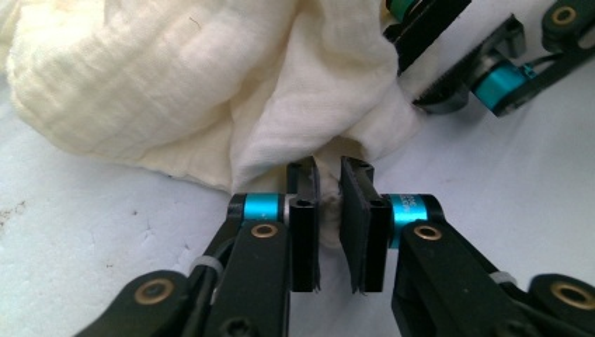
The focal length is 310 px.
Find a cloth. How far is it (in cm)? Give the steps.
Pixel: (205, 90)
Opposite edges: (11, 96), (403, 96)
Apparent size = 403 - 11 = 392 px
True size ≈ 12.8 cm
Depth = focal length × true size / apparent size = 310 × 12.8 / 392 = 10.1 cm
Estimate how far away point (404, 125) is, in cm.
12.2
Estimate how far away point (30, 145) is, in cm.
12.8
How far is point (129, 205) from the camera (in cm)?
11.7
